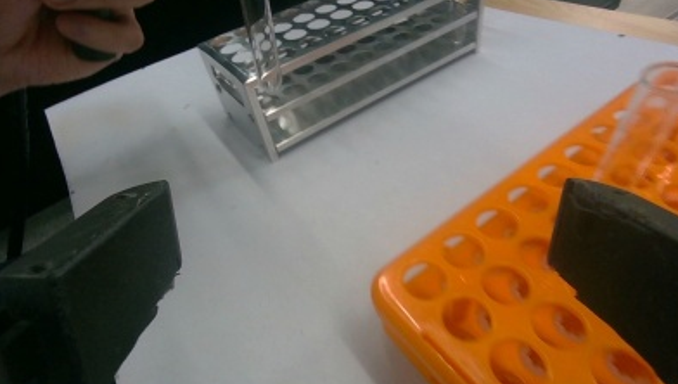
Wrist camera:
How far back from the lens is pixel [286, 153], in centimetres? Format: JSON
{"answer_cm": 31.5}

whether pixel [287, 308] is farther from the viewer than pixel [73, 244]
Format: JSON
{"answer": true}

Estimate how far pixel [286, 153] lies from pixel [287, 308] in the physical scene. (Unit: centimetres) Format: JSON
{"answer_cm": 14.3}

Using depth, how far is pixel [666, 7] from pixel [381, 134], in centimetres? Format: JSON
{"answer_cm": 235.8}

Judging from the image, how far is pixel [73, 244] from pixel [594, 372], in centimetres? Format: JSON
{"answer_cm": 15.1}

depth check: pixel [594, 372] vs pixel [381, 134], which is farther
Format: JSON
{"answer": "pixel [381, 134]"}

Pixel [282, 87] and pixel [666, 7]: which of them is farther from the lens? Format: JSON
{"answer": "pixel [666, 7]"}

